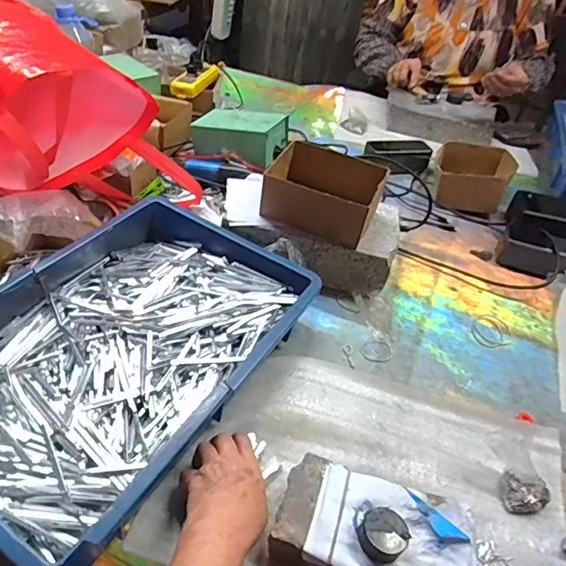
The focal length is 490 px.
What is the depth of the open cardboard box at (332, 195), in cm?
70.0
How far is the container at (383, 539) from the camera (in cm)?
41.8
